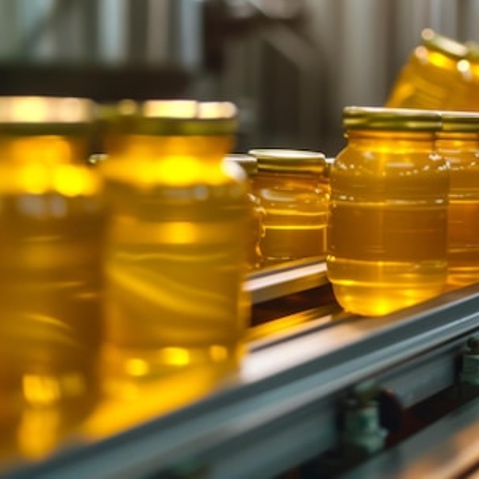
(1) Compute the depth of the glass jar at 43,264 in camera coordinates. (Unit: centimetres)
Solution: The depth is 73.9 centimetres.
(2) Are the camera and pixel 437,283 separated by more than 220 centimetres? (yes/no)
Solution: No.
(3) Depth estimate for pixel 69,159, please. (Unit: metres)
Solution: Its depth is about 0.753 metres.
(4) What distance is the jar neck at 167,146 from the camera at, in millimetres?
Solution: Its depth is about 795 millimetres.
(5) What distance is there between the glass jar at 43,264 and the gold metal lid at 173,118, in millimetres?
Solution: Straight line: 93 millimetres.
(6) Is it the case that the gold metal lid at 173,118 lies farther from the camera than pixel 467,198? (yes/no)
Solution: No.
